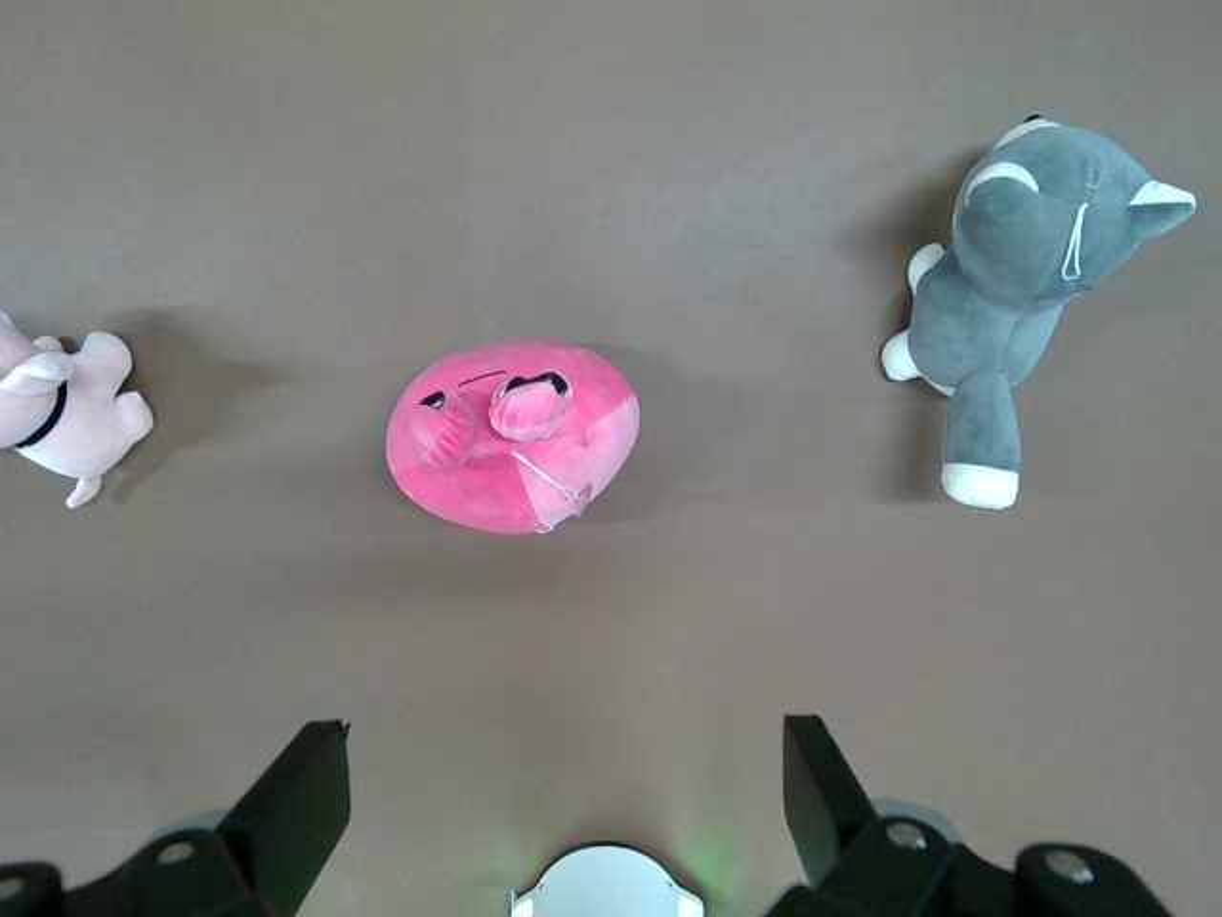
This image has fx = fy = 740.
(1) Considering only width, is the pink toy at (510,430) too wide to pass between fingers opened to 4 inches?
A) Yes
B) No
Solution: A
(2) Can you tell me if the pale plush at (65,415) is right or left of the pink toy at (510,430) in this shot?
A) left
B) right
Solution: A
